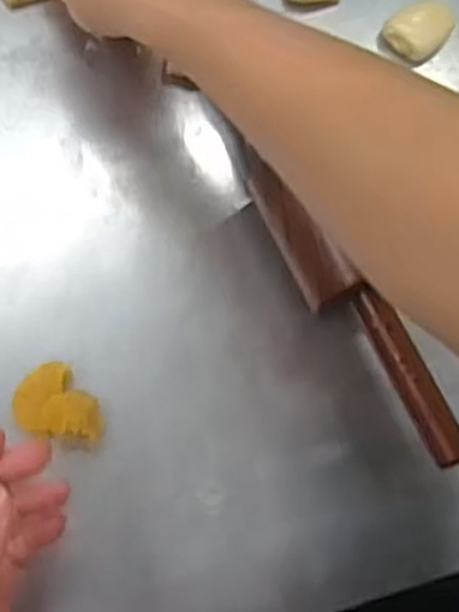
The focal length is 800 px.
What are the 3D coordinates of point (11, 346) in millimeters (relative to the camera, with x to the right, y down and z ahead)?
(-127, 24, 455)

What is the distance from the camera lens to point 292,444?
0.471m

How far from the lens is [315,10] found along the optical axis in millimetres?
559

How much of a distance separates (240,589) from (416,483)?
0.380 feet

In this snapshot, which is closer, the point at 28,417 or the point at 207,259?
the point at 28,417

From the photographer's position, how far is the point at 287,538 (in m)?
0.452

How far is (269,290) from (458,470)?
145 mm

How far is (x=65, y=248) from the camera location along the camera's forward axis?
18.61 inches

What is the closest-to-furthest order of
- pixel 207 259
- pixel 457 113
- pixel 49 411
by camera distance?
pixel 457 113 < pixel 49 411 < pixel 207 259

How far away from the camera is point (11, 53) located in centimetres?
51.0

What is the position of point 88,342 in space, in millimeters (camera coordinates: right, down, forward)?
(-83, 21, 462)

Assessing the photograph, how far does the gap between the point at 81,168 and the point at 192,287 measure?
0.341ft

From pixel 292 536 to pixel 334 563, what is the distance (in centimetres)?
2.6

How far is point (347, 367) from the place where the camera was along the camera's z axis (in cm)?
49.5

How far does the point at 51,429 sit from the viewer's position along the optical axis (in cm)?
43.3

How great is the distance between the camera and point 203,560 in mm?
443

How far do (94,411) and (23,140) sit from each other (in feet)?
0.594

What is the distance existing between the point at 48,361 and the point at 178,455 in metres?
0.090

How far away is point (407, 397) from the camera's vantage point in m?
0.451

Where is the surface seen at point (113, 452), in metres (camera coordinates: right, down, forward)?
(-0.066, 0.082, 0.447)

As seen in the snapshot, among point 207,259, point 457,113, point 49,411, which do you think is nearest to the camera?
point 457,113

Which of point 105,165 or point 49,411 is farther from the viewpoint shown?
point 105,165

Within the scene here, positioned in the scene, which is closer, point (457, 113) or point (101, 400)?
point (457, 113)
